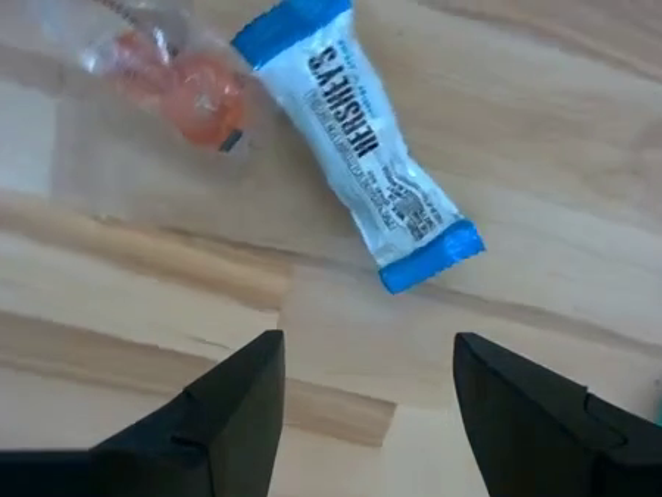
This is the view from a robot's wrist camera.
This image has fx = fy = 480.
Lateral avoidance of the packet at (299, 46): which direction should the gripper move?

Right

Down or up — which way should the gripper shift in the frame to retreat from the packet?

Down

